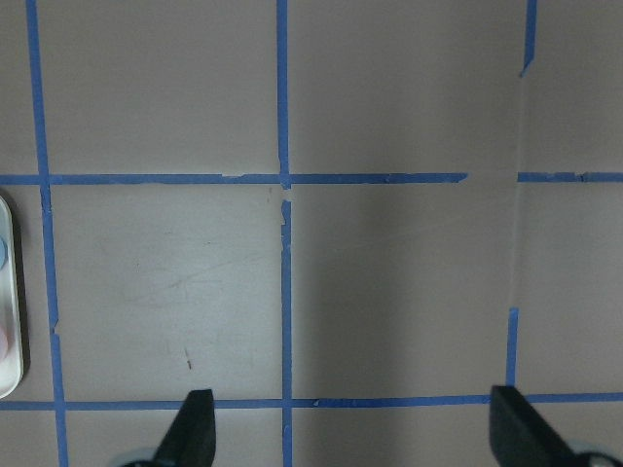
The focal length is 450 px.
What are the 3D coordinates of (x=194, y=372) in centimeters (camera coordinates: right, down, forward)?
(-13.0, 14.9, 48.1)

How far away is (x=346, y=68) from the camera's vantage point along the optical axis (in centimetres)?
44.6

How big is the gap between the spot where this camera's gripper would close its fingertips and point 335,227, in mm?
312

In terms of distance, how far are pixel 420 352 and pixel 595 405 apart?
0.207 meters

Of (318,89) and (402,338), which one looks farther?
(402,338)

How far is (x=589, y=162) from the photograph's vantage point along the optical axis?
46.2cm

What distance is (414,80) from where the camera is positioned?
1.472 ft

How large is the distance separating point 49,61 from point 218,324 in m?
0.310

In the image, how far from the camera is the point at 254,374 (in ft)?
1.584

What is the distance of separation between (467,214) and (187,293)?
303 mm

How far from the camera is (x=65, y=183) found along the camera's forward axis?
454 millimetres

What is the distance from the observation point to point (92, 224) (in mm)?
459

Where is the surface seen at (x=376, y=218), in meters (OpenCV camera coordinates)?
(0.062, -0.015, 0.465)

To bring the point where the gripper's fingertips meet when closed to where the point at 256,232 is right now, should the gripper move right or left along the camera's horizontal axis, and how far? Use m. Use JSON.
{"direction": "left", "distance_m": 0.073}

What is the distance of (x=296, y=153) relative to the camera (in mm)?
455

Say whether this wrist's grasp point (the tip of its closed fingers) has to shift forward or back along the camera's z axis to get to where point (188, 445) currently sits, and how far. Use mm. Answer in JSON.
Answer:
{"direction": "back", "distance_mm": 43}

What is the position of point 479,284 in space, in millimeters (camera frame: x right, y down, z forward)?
(173, 55, 476)

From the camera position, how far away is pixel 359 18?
0.441 m

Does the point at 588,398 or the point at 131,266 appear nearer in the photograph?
the point at 131,266

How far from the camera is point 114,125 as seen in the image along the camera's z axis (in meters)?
0.448

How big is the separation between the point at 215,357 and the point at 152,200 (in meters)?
0.177

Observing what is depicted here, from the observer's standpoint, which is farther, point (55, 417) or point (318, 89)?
point (55, 417)

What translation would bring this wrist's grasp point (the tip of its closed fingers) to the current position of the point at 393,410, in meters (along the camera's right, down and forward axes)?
(0.073, 0.135, 0.331)

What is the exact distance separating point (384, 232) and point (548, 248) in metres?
0.174

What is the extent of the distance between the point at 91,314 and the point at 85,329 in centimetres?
1.8
